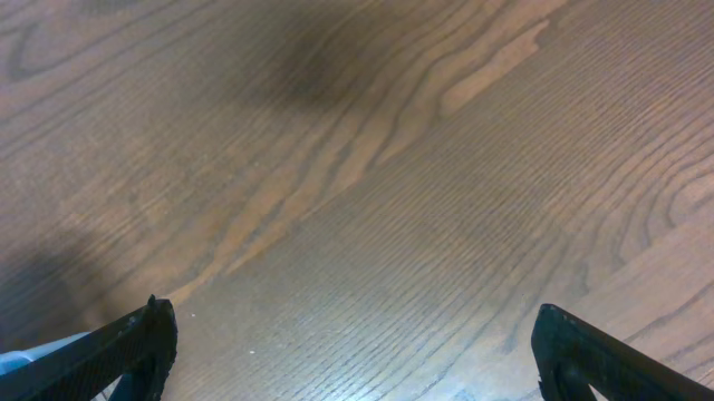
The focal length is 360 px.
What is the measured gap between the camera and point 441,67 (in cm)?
30.3

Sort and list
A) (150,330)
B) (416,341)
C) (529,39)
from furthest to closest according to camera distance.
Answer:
(529,39) → (416,341) → (150,330)

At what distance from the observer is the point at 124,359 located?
76 mm

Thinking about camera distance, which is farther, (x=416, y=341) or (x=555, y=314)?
(x=416, y=341)

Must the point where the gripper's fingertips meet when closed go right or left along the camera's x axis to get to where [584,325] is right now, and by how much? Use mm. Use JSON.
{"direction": "right", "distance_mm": 50}

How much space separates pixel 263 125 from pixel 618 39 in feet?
1.006

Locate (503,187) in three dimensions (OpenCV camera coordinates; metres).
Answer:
(0.121, -0.009, 0.292)

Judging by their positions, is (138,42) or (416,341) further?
(138,42)

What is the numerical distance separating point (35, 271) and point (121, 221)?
8.2 cm

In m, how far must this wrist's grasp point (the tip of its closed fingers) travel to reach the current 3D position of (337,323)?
0.201

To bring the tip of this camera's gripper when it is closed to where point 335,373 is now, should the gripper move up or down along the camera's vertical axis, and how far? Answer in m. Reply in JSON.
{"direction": "down", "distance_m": 0.102}

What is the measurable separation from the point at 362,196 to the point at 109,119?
227 millimetres

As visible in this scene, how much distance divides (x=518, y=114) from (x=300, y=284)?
0.740 feet

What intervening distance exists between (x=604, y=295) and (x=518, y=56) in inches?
8.10

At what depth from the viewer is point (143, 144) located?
1.001ft

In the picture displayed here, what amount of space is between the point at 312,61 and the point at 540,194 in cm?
21.8

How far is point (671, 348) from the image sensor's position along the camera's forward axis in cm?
27.6

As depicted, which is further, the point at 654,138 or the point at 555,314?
the point at 654,138

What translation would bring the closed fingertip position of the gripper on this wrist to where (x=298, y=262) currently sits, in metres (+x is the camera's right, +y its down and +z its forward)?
(-0.044, 0.016, 0.196)

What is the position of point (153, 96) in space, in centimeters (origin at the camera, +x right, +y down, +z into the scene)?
(-17.2, -8.8, 30.9)

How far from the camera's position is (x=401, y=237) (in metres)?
0.290

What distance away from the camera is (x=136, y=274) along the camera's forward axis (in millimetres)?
295

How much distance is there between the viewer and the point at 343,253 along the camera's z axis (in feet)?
0.953

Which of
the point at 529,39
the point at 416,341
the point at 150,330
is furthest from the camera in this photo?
the point at 529,39

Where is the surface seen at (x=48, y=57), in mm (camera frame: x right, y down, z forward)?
(-269, -125, 315)

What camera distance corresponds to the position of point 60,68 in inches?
12.37

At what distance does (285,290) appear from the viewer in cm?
28.9
